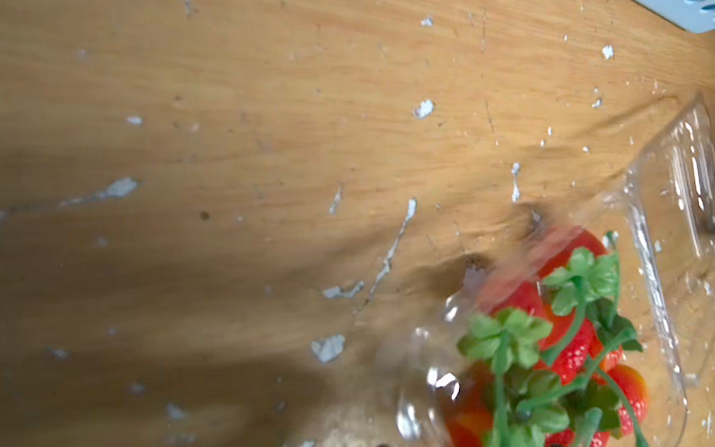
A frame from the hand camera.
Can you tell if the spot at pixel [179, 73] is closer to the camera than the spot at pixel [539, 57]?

yep

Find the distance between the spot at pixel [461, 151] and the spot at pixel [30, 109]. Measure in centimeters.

10.2

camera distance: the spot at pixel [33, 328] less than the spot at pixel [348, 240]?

yep

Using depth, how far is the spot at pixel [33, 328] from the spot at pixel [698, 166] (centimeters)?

28.1

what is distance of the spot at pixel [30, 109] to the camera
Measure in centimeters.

9.5

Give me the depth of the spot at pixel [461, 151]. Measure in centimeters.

13.6

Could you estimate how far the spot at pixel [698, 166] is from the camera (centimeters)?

20.6

